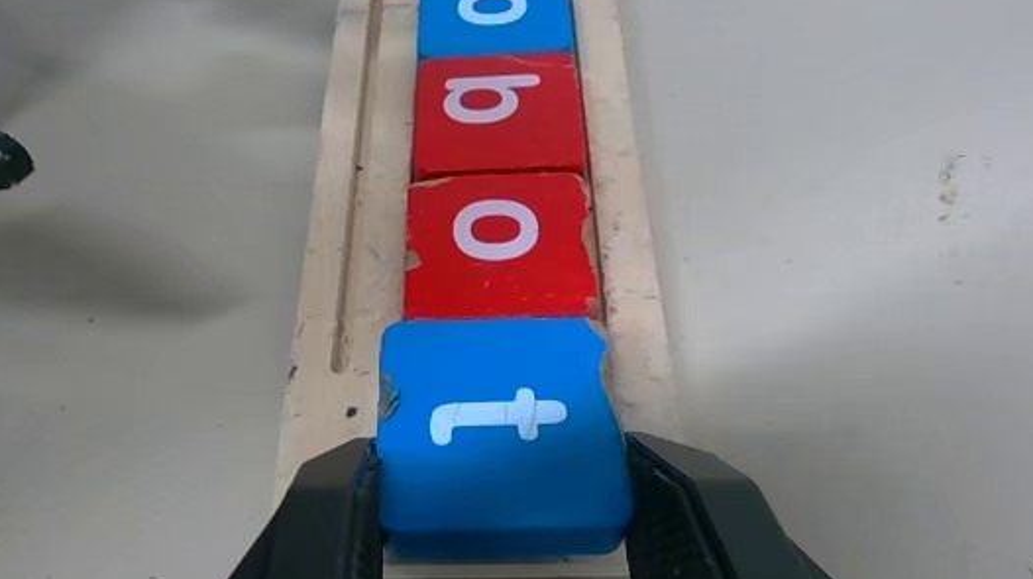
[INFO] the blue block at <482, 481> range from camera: 9.1 cm
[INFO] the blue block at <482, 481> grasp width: 2.9 cm
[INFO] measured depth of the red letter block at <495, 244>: 12.6 cm
